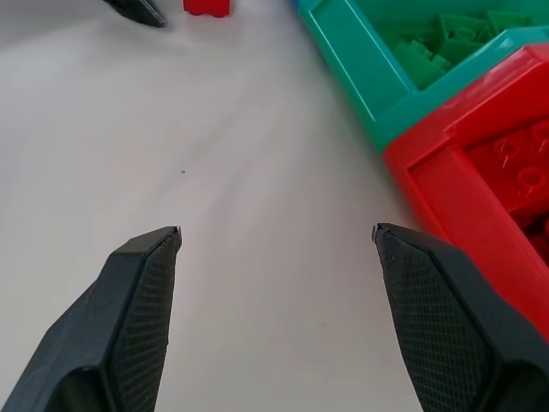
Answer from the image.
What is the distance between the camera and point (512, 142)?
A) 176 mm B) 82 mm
A
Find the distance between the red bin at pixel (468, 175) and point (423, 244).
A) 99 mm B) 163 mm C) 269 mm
A
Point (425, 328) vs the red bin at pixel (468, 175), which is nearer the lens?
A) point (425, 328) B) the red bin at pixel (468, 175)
A
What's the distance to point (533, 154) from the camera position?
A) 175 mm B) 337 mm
A
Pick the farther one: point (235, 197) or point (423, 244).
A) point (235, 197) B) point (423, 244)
A
